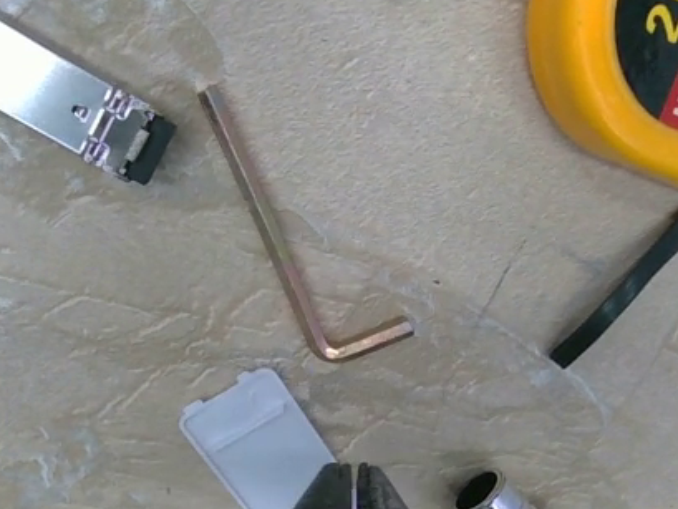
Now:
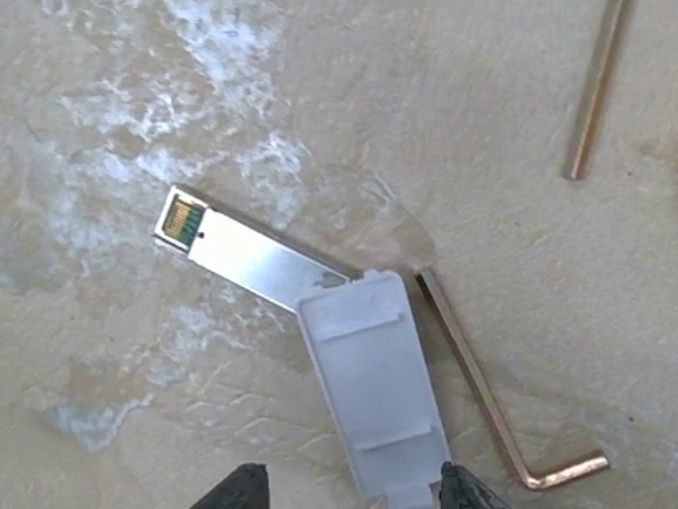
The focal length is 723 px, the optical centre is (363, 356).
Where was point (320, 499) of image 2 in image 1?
[75, 379]
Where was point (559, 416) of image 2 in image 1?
[361, 278]
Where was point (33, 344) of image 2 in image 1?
out of view
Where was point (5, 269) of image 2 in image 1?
out of view
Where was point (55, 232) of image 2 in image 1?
out of view
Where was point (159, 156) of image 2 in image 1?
out of view
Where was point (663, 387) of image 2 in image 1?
[472, 246]
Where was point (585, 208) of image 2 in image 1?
[403, 29]
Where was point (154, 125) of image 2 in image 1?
out of view
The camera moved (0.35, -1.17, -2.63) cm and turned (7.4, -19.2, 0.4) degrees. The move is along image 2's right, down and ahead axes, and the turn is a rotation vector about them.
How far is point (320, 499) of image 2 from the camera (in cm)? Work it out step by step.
In image 1: (75, 379)
Lens distortion: small
Without the rotation = (75, 379) rotated by (-7.4, 19.2, -0.4) degrees = (330, 470)
Parallax in y = 470 - 499 = -29 px
Pixels from centre = 470 - 356 = 114 px
Depth = (focal length · move down - pixels from centre · move ahead) / parallax = (723 · (-1.17) - 114 · (-2.63)) / (-29) = (-845.91 - (-299.82)) / (-29) = -546.09 / (-29) = 18.8 cm
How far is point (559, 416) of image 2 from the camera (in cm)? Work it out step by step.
In image 1: (361, 278)
Lens distortion: small
Without the rotation = (361, 278) rotated by (-7.4, 19.2, -0.4) degrees = (612, 370)
Parallax in x = 612 - 559 = 53 px
Pixels from centre = 612 - 363 = 249 px
Depth = (focal length · move right - pixels from centre · move ahead) / parallax = (723 · 0.35 - 249 · (-2.63)) / 53 = (253.05 - (-654.87)) / 53 = 907.92 / 53 = 17.1 cm
